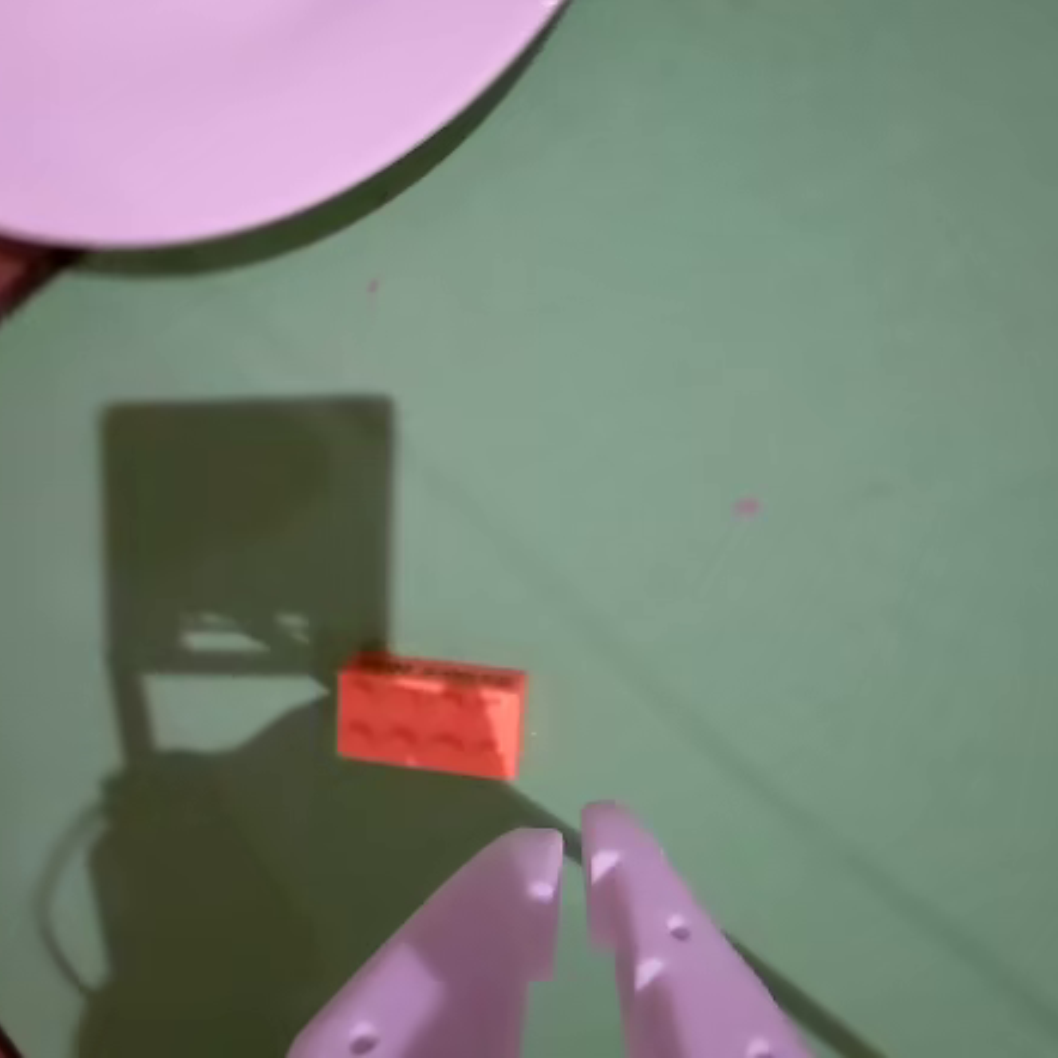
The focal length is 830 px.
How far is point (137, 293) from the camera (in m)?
0.171
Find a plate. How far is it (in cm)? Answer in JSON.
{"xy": [135, 56], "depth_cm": 15.5}
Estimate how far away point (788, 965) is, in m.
0.156
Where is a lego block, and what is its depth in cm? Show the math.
Location: (432, 712)
Edges: (339, 702), (524, 728)
Span in the image = √((524 − 339)² + (728 − 702)²) = 187 px
Physical span ≈ 3.6 cm
Depth = focal length × physical span / span in the image = 830 × 3.6 / 187 = 16.0 cm
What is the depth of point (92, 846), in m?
0.186
